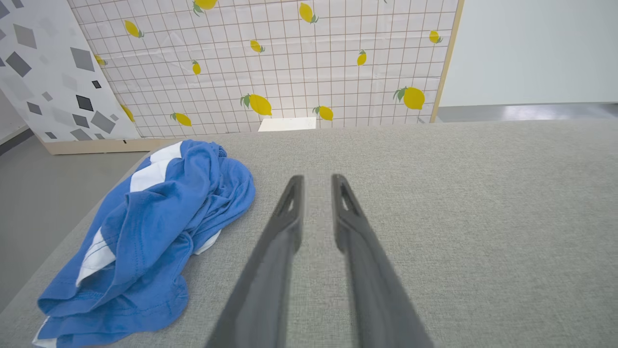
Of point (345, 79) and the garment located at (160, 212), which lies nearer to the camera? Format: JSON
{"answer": "garment located at (160, 212)"}

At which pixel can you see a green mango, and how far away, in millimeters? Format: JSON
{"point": null, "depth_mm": null}

